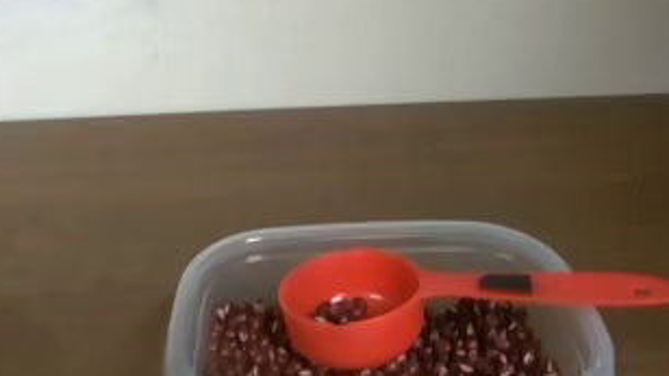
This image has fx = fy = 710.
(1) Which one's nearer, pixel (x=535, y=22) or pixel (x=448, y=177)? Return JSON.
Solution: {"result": "pixel (x=448, y=177)"}
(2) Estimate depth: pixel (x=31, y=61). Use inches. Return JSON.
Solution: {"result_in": 23.1}
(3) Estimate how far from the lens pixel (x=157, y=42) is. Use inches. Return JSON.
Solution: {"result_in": 23.2}
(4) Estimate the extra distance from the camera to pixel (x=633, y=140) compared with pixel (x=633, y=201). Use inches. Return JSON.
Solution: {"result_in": 3.2}
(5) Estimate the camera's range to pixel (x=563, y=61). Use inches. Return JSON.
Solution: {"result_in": 24.7}
